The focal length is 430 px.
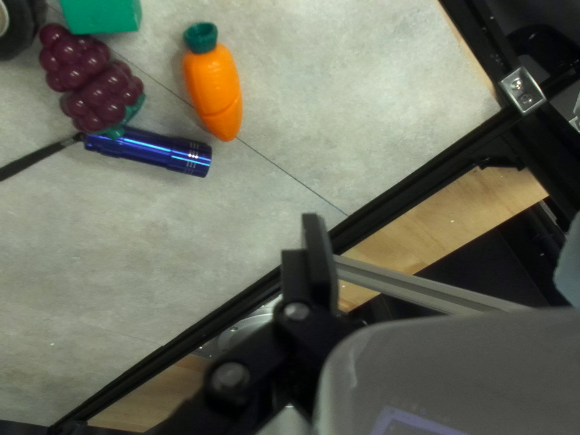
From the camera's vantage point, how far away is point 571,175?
30.2 centimetres

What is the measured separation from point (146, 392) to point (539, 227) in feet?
1.942

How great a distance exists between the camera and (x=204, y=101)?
0.906 feet

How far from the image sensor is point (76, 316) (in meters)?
0.480

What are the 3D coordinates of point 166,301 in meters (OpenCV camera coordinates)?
(-0.137, 0.093, 0.482)

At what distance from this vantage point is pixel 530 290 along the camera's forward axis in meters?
0.573

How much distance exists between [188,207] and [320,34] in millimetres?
184

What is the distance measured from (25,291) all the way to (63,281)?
0.137 ft

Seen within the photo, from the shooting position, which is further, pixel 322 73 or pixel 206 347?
pixel 206 347

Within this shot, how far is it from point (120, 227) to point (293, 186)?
16.0cm

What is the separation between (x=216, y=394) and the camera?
0.302ft

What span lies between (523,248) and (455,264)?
0.088 m

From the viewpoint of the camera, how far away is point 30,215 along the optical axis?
365 mm

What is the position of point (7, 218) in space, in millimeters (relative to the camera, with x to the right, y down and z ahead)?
(-238, 1, 364)

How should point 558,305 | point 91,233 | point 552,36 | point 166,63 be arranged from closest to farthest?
point 166,63 → point 552,36 → point 91,233 → point 558,305

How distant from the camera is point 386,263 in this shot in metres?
0.497

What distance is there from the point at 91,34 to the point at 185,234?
0.194 metres

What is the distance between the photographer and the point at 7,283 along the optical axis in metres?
0.423

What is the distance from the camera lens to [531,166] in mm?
328

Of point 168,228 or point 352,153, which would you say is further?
point 168,228

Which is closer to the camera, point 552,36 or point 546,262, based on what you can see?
point 552,36

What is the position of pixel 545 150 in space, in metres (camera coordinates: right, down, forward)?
(0.189, -0.050, 0.322)

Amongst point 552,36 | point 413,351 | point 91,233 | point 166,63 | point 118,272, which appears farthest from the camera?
point 118,272
